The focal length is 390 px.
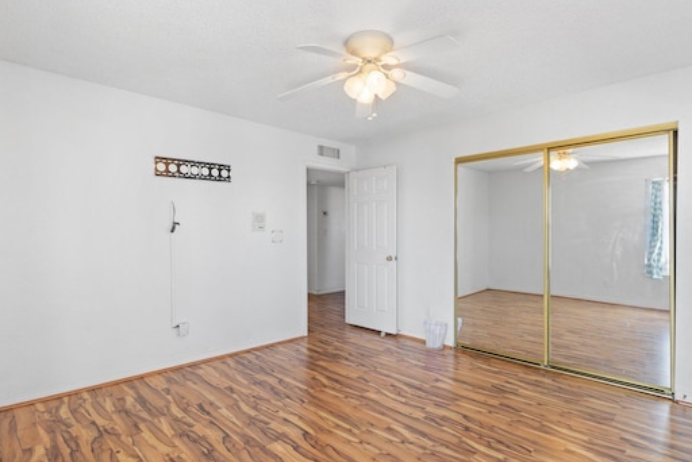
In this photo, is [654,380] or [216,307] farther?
[216,307]

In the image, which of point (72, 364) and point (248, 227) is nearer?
point (72, 364)

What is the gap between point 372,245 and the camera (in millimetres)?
5152

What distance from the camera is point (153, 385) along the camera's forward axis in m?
3.28

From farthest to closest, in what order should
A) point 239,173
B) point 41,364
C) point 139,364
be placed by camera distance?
point 239,173 → point 139,364 → point 41,364

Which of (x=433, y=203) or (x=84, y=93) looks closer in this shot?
(x=84, y=93)

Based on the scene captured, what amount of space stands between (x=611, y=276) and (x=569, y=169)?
1.05m

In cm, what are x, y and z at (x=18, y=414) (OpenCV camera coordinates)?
(-236, 132, 273)

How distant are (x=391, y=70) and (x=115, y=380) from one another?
3376 mm

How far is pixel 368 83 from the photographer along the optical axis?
2530 mm

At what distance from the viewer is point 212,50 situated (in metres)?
2.65

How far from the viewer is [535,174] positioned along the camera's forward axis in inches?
154

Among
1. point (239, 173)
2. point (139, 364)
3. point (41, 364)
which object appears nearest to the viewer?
point (41, 364)

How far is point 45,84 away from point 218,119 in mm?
1457

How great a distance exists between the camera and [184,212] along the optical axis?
378 cm

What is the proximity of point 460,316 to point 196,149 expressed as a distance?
3.38 metres

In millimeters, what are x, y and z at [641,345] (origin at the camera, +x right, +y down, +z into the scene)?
(2559, 993, 3371)

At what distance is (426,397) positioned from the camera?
3057mm

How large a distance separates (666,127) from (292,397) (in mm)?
3680

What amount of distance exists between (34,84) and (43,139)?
417 millimetres

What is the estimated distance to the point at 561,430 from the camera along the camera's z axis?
2553mm

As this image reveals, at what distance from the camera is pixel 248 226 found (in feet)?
14.2

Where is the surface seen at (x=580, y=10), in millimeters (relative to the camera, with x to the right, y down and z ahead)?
(1310, -1235, 2200)
